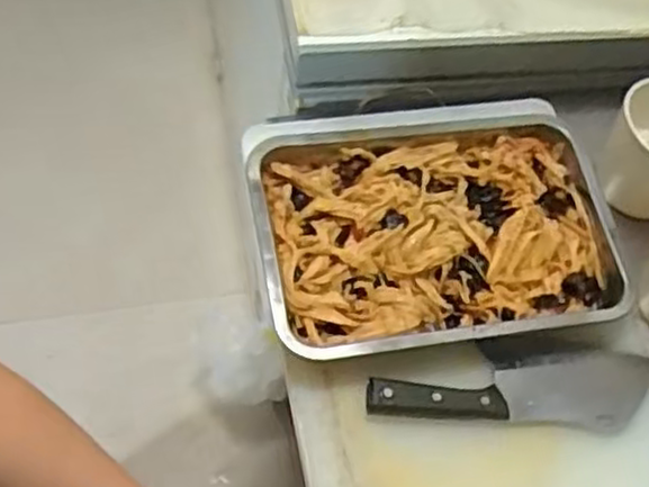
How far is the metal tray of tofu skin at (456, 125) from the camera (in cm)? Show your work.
Opposite edges: (254, 257), (609, 208)
True size ≈ 31.5 cm
Size in the image = √((609 - 254)² + (257 - 208)²) = 358 px
Focal length ≈ 820 px
Distance from the camera = focal length · true size / size in the image = 820 · 31.5 / 358 = 72.2 cm
